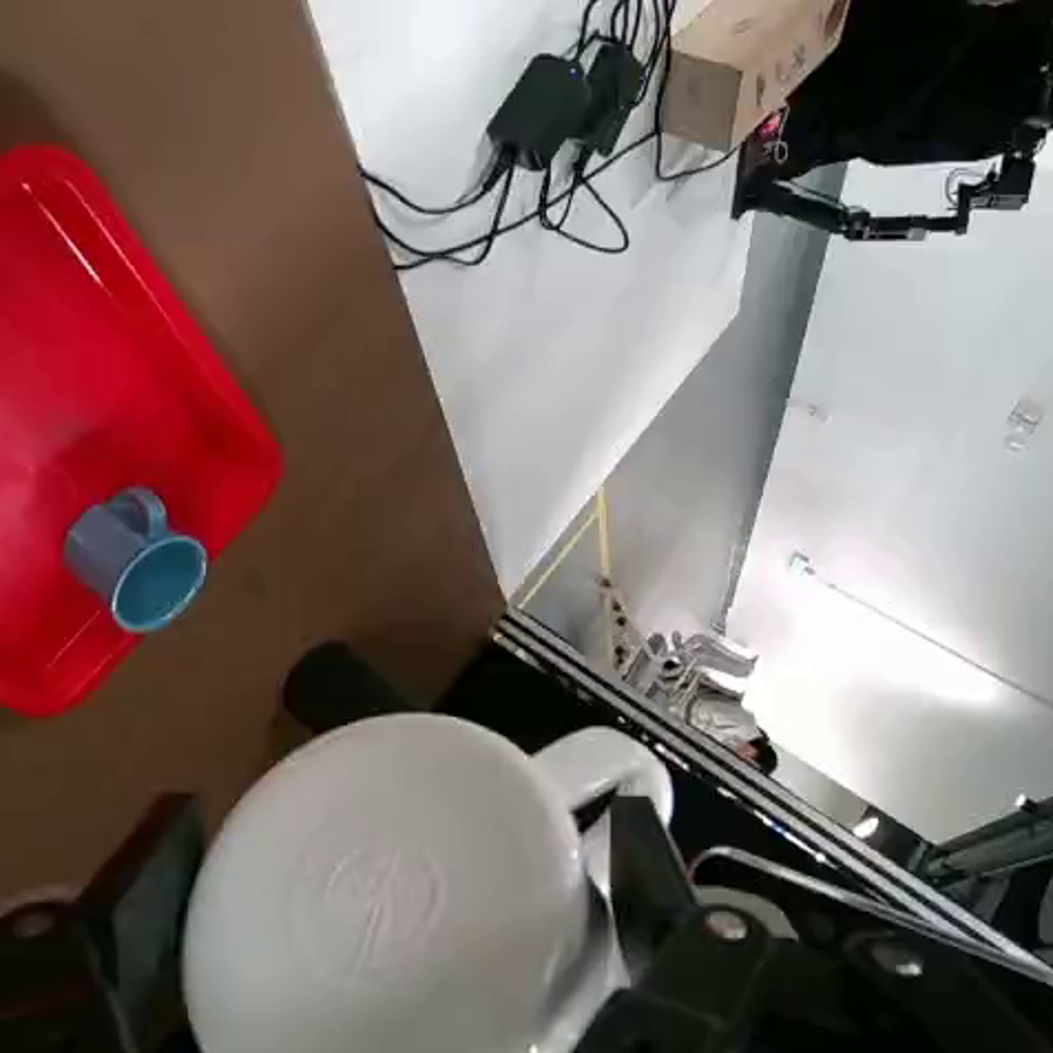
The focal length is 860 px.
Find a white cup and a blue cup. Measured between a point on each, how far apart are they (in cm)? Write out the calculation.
White cup: pixel (397, 905), depth ≈ 13.0 cm
Blue cup: pixel (147, 569), depth ≈ 58.0 cm
Difference in the image plane ≈ 20.4 cm
Depth difference = 58.0 − 13.0 = 45.0 cm
Straight-line distance = √(difference in the image plane² + depth difference²) = √(20.4² + 45.0²) = 49.4 cm
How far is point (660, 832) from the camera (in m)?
0.13
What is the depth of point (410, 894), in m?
0.13
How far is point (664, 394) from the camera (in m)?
1.46
